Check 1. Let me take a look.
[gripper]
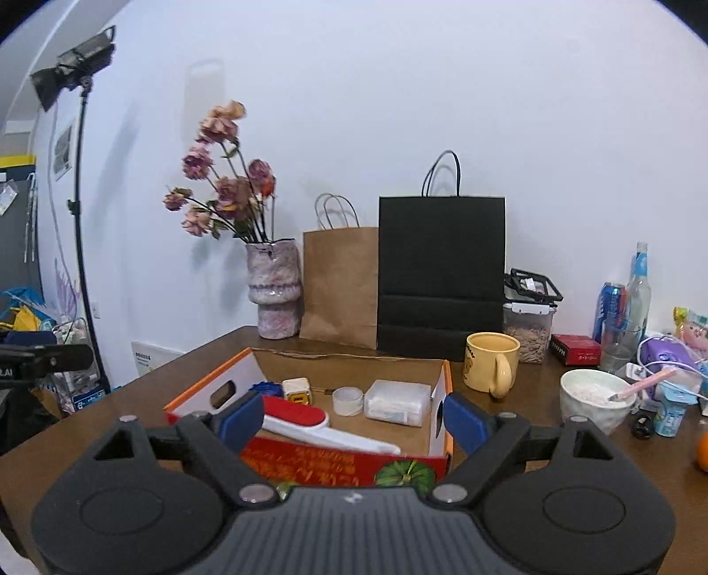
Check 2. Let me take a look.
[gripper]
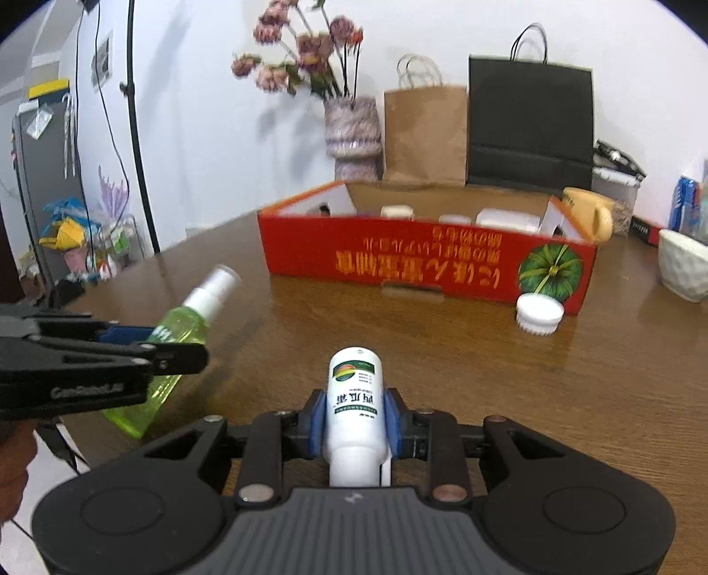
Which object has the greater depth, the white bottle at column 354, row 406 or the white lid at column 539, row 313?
the white lid

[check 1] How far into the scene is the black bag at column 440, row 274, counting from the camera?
0.609 m

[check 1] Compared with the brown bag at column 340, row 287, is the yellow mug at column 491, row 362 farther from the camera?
no

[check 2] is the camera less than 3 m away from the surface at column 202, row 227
yes

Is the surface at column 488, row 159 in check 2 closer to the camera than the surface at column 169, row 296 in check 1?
yes

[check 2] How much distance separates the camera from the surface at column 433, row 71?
0.575 m

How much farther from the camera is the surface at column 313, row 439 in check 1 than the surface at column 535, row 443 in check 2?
0.306 m

